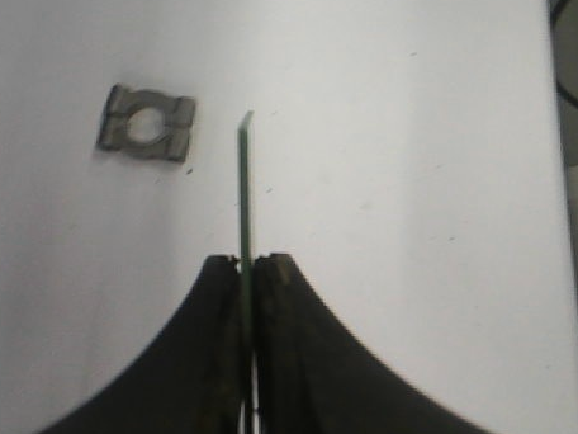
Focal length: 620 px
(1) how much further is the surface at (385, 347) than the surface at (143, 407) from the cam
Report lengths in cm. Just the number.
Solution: 26.7
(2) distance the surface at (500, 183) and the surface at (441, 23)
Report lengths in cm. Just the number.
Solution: 10.7
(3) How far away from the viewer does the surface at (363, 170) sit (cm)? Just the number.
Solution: 36.0
